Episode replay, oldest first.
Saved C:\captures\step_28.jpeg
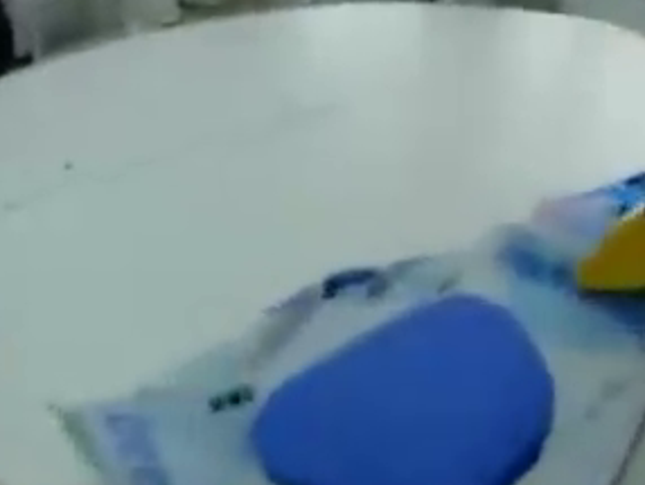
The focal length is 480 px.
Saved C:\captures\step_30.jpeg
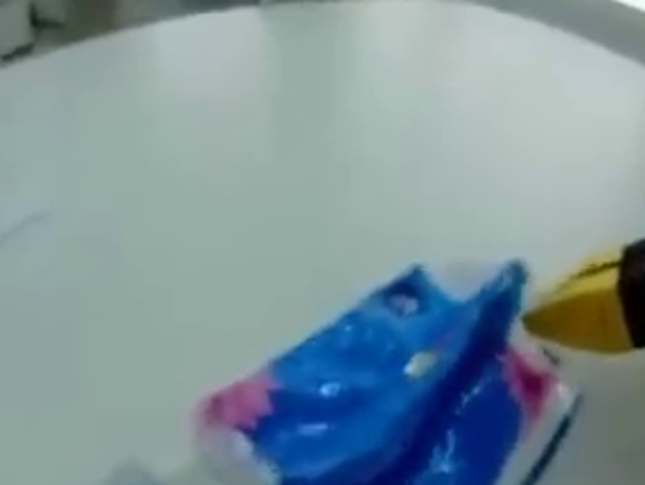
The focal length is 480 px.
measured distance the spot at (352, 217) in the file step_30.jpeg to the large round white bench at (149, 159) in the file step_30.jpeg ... 16 cm
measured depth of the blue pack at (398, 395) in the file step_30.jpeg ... 15 cm
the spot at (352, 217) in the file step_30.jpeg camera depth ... 28 cm
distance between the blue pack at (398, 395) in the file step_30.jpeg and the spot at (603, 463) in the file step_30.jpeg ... 10 cm
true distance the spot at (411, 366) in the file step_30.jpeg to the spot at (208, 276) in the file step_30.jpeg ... 11 cm
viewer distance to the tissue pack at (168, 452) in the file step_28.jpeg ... 13 cm
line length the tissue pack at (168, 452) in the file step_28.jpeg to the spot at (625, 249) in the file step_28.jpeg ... 18 cm
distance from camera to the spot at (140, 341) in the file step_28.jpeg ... 18 cm
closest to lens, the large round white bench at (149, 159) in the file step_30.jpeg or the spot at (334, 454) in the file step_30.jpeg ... the spot at (334, 454) in the file step_30.jpeg
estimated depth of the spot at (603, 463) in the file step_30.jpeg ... 16 cm
